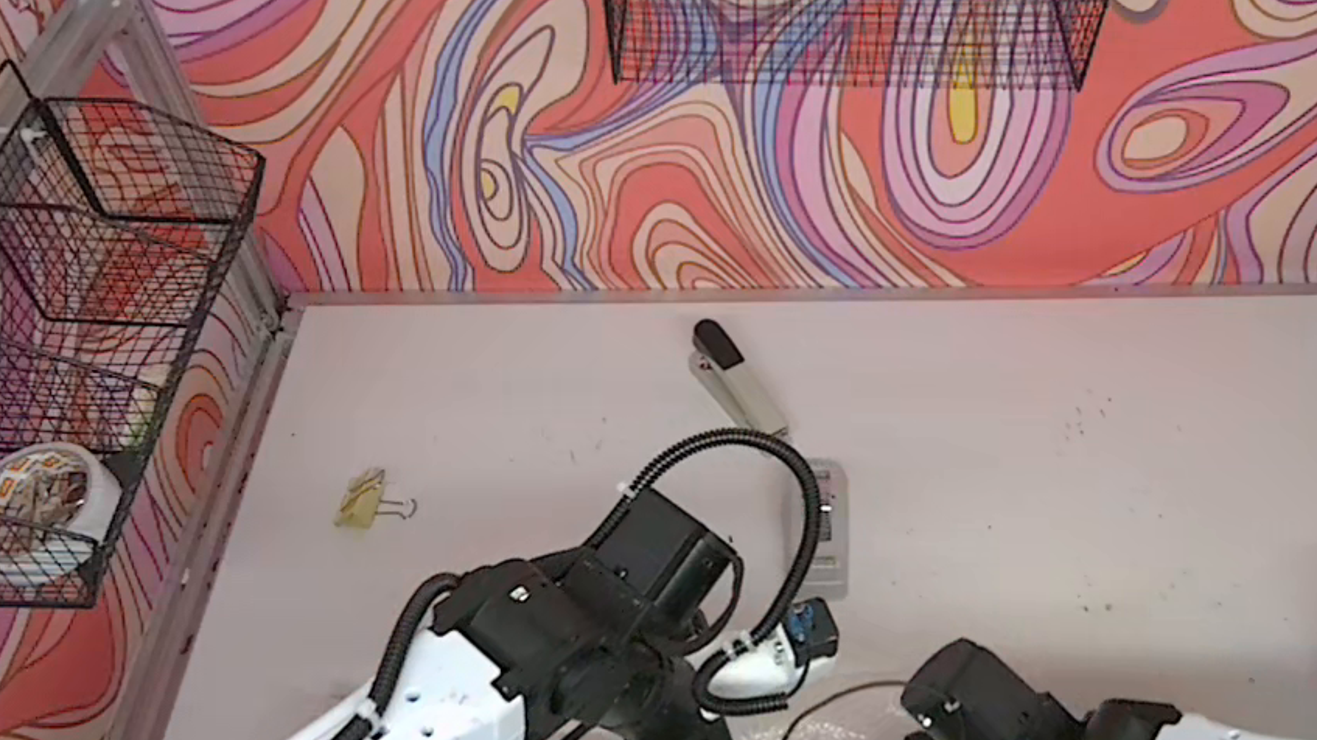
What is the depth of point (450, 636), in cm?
52.9
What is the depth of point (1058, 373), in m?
1.145
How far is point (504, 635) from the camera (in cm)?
53.8
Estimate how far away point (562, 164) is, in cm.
114.5
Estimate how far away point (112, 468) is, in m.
0.739
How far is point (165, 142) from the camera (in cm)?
84.9
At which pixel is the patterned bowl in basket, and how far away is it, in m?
(48, 507), 0.733 m
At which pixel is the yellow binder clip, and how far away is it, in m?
(359, 507), 1.035 m
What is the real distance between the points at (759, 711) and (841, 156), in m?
0.669
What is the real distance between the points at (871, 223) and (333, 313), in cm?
59.7
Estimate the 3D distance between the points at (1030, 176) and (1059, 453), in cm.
29.0
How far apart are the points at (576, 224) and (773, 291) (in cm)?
22.8
